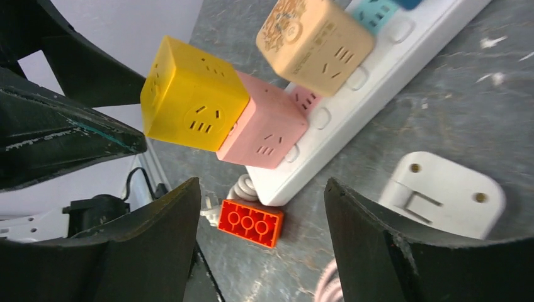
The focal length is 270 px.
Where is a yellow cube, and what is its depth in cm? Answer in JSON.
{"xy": [195, 97], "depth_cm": 18.4}
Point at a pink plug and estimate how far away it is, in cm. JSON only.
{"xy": [271, 125], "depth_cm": 21.6}
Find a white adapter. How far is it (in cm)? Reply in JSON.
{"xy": [419, 29], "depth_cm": 17.7}
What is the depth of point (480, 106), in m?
0.171
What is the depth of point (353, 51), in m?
0.192
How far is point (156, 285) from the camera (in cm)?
8.5
